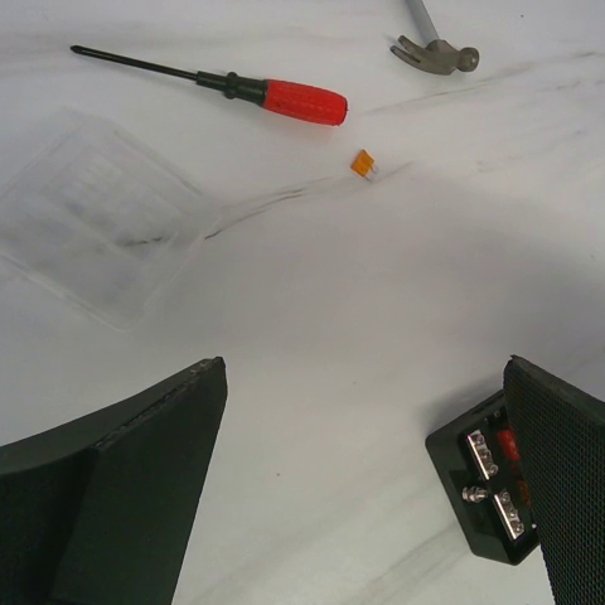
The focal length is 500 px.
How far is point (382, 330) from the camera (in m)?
0.326
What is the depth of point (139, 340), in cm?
25.4
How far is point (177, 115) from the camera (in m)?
0.297
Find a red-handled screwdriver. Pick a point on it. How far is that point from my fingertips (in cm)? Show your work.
Where the fingertips would meet: pixel (343, 364), depth ~ 15.0 cm
Red-handled screwdriver: pixel (301, 101), depth ~ 32.3 cm
Forward = object depth - fingertip depth = 32.3 - 15.0 = 17.3 cm
Right of the fingertips ~ -3.5 cm
Down from the fingertips ~ -15.1 cm
Distance = sqrt(forward**2 + right**2 + down**2) = sqrt(17.3**2 + (-3.5)**2 + (-15.1)**2) = 23.2 cm
